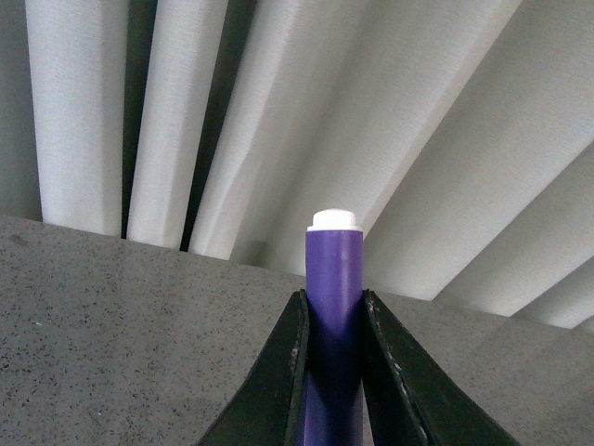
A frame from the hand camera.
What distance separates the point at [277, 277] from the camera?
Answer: Roughly 39.7 centimeters from the viewpoint.
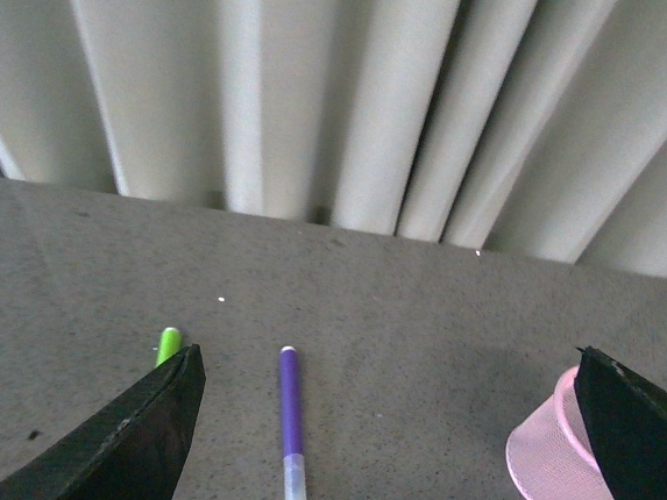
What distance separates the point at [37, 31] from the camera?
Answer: Roughly 44.7 centimeters from the viewpoint.
